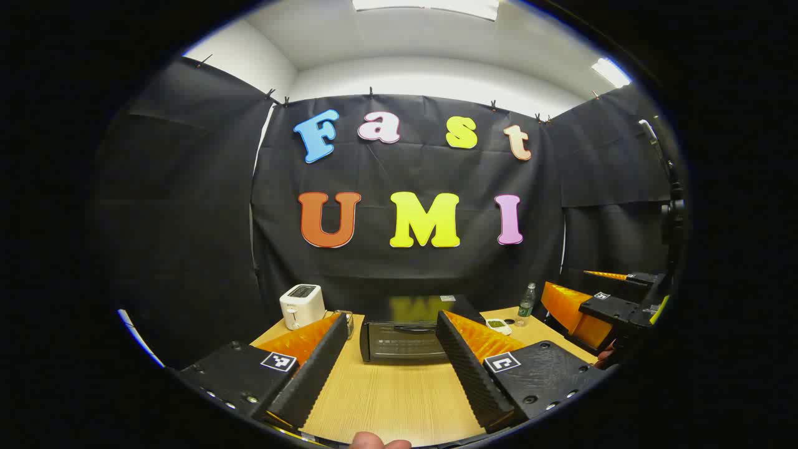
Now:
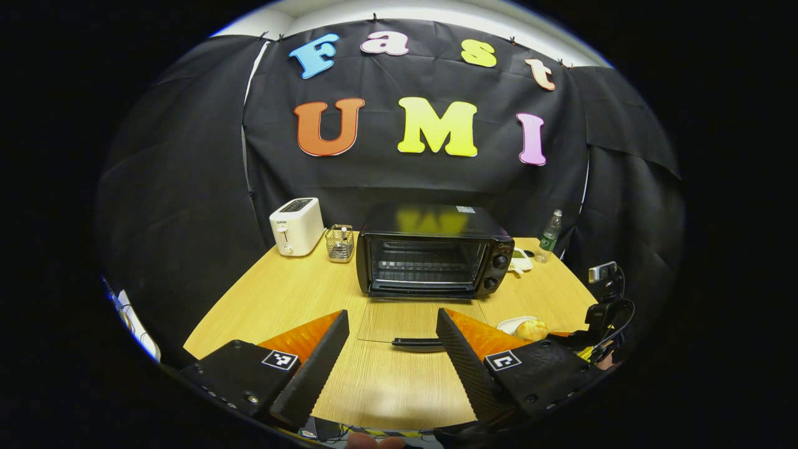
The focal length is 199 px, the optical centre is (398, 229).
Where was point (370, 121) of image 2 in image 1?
[365, 216]
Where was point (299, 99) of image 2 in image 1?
[303, 183]
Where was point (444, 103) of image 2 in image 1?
[430, 197]
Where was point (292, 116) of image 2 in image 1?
[296, 203]
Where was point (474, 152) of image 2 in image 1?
[457, 242]
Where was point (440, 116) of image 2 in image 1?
[426, 210]
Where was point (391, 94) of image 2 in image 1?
[384, 187]
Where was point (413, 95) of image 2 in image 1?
[403, 189]
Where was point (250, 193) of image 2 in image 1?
[255, 270]
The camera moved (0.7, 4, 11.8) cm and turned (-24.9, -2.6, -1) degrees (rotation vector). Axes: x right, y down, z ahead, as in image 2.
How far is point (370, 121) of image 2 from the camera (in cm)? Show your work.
In image 1: (365, 216)
Lens distortion: too large to triangulate
Estimated depth: about 68.6 cm
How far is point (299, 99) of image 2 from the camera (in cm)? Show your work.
In image 1: (303, 183)
Lens distortion: too large to triangulate
Estimated depth: about 58.4 cm
